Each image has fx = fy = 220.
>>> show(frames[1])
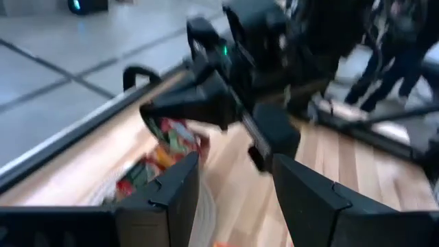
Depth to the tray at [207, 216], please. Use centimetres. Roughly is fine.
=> 35
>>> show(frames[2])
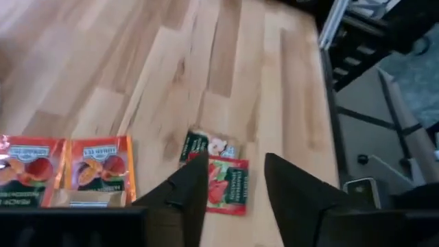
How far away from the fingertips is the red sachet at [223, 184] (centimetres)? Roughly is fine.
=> 16
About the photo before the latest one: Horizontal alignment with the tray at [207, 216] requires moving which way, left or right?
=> left
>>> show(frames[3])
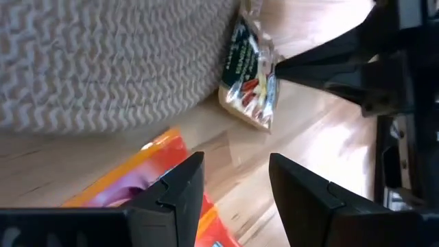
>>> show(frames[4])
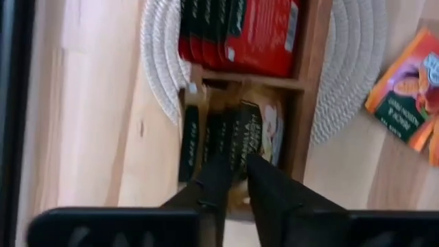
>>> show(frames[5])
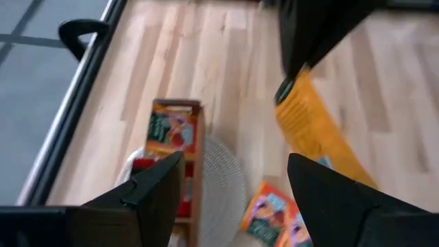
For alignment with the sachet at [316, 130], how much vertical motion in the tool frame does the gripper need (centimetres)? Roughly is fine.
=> up by 1
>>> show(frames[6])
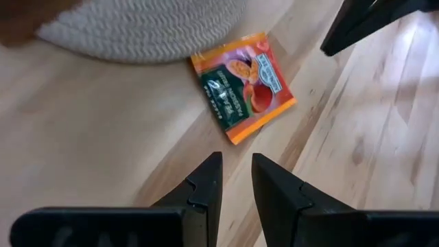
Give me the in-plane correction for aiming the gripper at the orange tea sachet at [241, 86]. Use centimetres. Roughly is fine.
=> right by 0 and up by 3
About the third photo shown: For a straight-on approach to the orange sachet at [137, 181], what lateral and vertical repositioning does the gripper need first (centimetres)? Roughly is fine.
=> left by 5 and down by 0
